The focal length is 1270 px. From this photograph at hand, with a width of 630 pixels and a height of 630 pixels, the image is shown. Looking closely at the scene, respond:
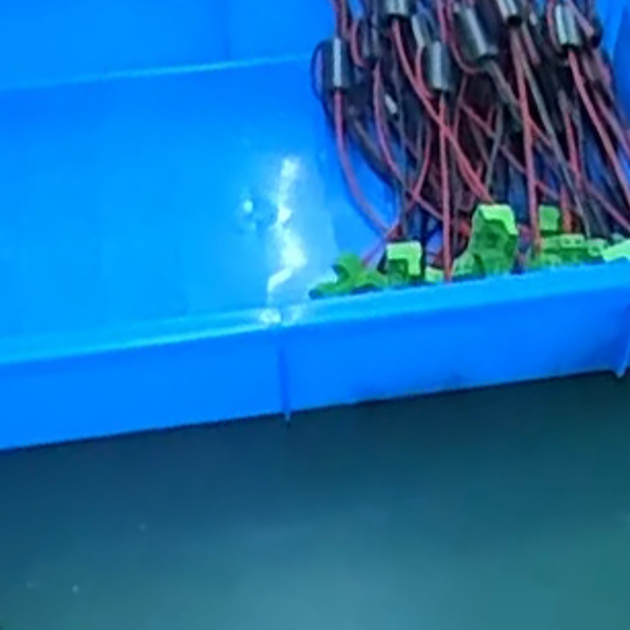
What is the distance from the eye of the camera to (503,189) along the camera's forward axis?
0.60 m

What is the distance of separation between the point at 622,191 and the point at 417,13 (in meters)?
0.13

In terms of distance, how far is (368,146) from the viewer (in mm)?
628

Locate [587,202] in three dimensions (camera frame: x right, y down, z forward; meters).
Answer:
(0.123, -0.051, 0.569)

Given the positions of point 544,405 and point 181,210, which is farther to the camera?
point 181,210

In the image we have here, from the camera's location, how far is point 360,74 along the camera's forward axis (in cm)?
62.3

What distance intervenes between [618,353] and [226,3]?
27.1 cm

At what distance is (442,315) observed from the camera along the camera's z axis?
1.605 feet

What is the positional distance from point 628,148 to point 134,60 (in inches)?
10.37

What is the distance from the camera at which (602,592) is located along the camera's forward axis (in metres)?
0.48

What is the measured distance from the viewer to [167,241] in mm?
612

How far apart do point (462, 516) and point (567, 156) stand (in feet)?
0.58

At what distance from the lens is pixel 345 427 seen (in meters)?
0.54

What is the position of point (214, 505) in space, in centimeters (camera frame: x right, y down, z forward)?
(-4.1, 7.8, 51.6)

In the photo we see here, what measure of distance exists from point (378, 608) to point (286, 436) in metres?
0.09

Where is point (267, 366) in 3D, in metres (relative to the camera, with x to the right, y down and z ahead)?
(-0.018, 0.021, 0.504)

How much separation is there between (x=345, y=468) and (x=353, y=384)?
0.117 feet

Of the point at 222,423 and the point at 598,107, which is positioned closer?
the point at 222,423

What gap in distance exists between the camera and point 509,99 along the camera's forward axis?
59.0 cm

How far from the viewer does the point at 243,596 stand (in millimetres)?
490

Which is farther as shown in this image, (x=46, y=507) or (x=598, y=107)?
(x=598, y=107)
